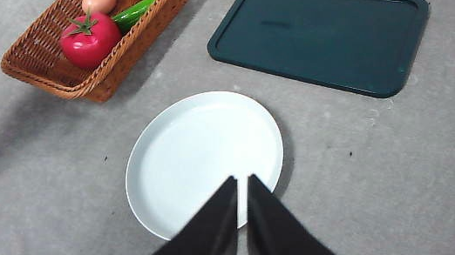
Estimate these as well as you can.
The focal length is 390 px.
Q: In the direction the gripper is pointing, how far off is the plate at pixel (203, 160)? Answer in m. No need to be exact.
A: 0.29
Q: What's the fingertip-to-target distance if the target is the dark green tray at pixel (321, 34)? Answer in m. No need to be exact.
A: 0.43
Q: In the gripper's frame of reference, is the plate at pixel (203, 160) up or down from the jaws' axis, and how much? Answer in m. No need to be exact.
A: 0.17 down
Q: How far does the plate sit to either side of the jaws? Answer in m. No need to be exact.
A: 0.04 left
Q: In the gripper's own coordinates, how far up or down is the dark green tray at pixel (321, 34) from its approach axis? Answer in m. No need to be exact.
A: 0.04 down
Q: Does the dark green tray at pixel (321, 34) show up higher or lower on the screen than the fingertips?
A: higher
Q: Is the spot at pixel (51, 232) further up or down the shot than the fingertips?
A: down
